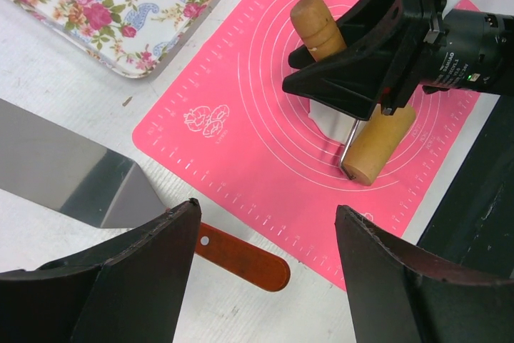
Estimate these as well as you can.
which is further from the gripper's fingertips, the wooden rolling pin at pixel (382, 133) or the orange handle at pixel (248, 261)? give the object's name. wooden rolling pin
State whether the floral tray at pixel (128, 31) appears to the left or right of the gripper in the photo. left
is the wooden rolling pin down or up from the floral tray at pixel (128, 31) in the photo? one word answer down
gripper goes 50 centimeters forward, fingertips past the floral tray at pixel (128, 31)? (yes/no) Yes
